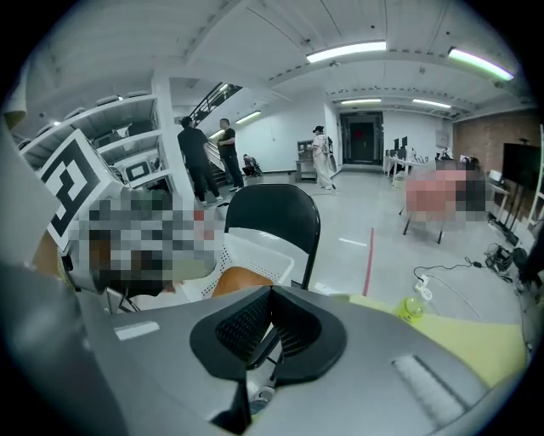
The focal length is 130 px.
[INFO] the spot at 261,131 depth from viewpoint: 426 cm
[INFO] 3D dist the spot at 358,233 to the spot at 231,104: 502 cm
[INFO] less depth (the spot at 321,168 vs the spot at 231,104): the spot at 321,168
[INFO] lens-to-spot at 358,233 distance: 133 cm
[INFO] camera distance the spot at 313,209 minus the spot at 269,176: -412 cm
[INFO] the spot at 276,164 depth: 454 cm
